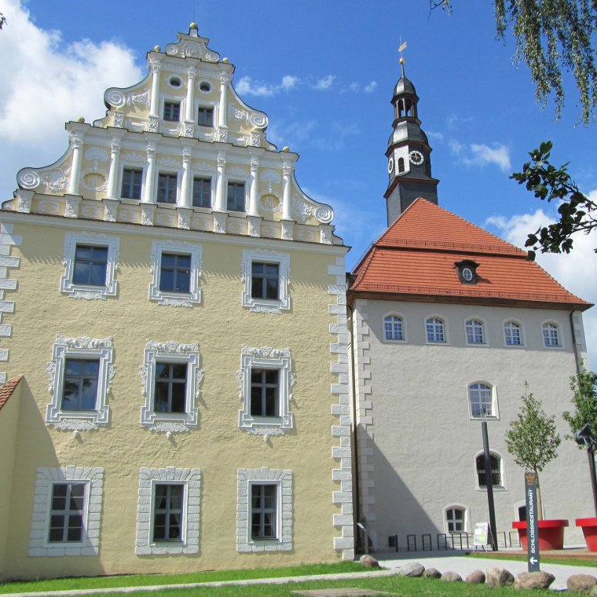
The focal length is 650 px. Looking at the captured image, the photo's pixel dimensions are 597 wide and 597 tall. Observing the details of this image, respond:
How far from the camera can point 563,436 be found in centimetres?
2330

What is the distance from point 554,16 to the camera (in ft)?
27.9

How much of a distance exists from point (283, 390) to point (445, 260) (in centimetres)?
1122

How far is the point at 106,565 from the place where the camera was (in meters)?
15.0

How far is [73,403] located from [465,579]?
990 centimetres

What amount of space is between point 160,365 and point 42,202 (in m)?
5.39

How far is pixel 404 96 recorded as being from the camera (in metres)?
35.3

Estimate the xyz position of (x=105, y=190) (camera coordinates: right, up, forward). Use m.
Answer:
(-5.32, 2.98, 17.97)

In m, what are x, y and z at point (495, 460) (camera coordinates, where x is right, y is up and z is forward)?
(6.88, -5.67, 22.75)

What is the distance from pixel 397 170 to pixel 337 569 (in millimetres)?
23058

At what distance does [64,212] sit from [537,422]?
15380 millimetres

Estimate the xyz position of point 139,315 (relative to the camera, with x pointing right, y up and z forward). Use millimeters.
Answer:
(-4166, -442, 17059)

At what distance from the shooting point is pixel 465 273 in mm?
25272

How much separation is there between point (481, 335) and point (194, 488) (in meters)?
12.9

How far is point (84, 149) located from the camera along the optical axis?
18118 millimetres

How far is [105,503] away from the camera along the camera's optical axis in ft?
50.6

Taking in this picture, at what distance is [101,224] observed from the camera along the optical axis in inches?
685

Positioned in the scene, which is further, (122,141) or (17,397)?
(122,141)

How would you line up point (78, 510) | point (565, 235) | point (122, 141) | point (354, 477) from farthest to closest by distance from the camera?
point (354, 477), point (122, 141), point (78, 510), point (565, 235)

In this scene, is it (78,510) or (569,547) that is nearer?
(78,510)

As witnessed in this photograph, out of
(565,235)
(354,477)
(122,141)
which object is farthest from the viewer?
(354,477)

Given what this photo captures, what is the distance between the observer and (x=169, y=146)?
18.7 meters

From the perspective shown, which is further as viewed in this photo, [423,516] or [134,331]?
[423,516]
